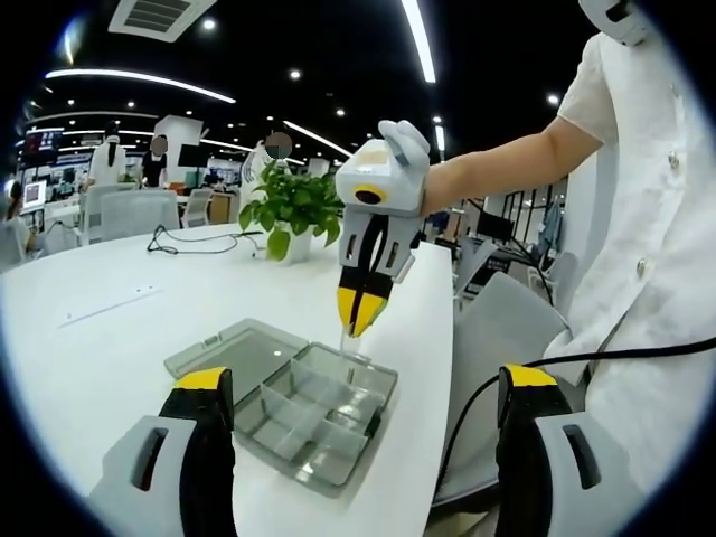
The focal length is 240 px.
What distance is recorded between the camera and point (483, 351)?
321mm

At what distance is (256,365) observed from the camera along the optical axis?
0.247 m

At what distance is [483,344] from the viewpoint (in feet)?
1.117

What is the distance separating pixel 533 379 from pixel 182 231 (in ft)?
3.963

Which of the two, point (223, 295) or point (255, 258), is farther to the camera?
point (255, 258)

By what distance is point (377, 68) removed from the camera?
248.8 cm

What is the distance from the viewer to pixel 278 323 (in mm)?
383

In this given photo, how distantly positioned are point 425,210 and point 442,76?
3502 mm

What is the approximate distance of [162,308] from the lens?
0.314m

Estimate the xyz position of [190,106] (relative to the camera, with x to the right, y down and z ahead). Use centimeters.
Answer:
(-374.1, -349.0, 315.9)

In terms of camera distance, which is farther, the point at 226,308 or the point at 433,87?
the point at 433,87

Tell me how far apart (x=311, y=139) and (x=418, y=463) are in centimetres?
587.9

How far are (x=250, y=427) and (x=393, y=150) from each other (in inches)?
11.45

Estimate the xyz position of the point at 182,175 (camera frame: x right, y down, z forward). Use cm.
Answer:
(-368.3, -188.9, 350.6)

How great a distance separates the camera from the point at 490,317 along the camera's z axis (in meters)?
0.384

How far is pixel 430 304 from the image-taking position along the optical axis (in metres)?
0.600

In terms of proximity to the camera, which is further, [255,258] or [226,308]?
[255,258]

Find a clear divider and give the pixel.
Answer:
[356,342]
